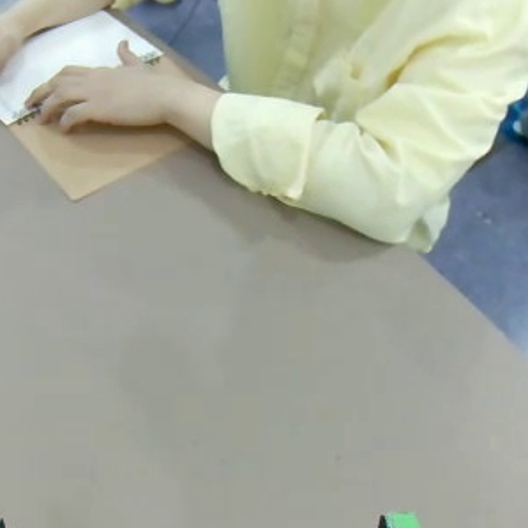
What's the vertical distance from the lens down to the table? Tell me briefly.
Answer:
The camera is at 462 millimetres.
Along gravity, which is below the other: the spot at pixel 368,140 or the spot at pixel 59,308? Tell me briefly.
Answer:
The spot at pixel 59,308 is lower.
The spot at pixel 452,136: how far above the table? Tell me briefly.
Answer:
Its height is 102 millimetres.
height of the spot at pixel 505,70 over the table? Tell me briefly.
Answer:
Its height is 157 millimetres.
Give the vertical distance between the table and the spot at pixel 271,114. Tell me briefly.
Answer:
Its height is 75 millimetres.
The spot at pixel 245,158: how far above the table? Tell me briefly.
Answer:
It's 43 millimetres up.
